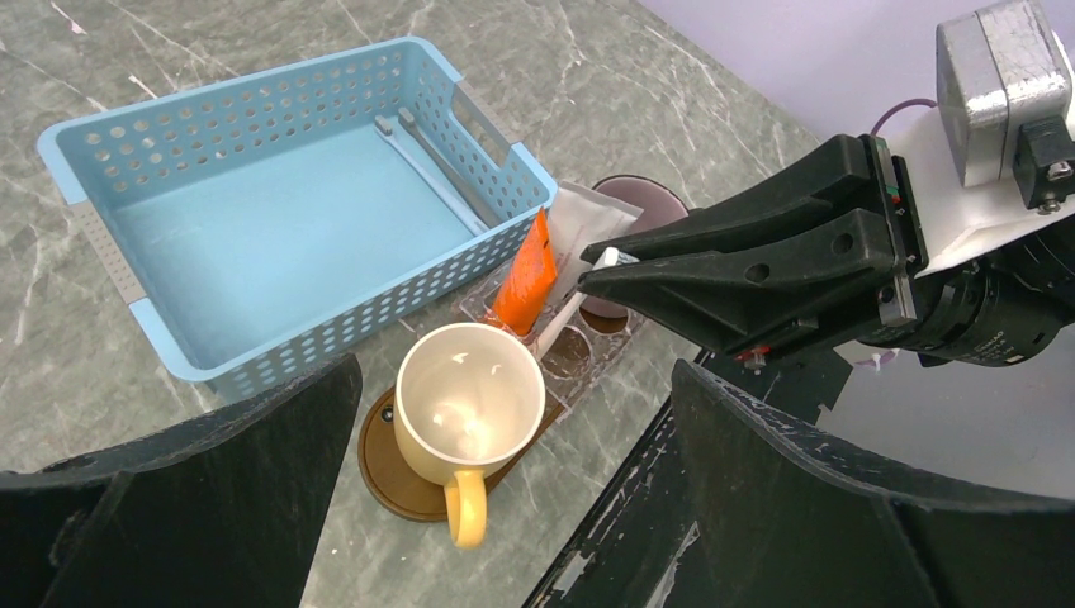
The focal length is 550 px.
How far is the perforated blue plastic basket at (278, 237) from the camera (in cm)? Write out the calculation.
Physical size ≈ 29.5 cm
Edge pixels: (115, 283), (468, 90)
Size in the image = √((468 - 115)² + (283 - 90)²) = 402 px
Depth = focal length · physical size / size in the image = 550 · 29.5 / 402 = 40.4 cm
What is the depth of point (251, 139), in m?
0.450
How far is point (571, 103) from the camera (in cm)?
62.7
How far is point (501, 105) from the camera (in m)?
0.594
